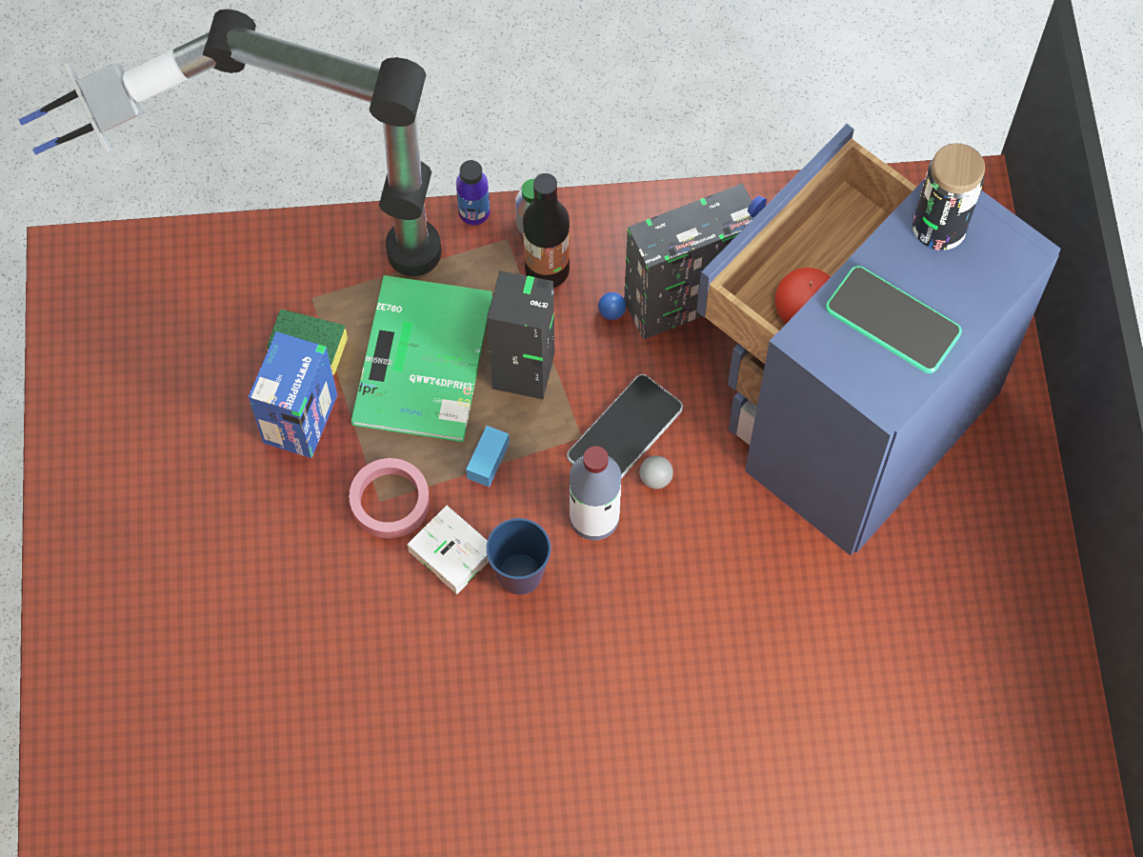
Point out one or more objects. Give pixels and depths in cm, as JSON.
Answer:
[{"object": "box", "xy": [451, 549], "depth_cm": 280.9}]

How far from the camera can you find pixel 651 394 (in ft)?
9.568

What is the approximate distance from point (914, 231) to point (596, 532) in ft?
1.867

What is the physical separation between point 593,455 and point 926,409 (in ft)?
1.331

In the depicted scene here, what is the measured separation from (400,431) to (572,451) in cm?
22.7

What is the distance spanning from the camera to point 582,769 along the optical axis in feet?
8.941

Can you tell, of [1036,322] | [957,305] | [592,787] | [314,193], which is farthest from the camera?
[314,193]

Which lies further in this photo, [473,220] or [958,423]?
[473,220]

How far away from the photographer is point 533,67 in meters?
4.207

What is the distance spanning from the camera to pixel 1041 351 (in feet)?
9.667

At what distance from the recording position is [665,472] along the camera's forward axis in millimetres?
2840

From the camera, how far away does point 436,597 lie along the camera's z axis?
281.4cm

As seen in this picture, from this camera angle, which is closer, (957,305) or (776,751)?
(957,305)

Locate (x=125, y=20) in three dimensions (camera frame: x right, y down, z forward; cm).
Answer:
(-85.2, -77.9, 424.9)

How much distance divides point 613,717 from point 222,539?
55.1 centimetres

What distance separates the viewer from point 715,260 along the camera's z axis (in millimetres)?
2587

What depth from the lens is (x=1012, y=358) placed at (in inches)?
110.81

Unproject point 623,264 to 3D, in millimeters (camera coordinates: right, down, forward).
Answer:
(70, -222, 3002)
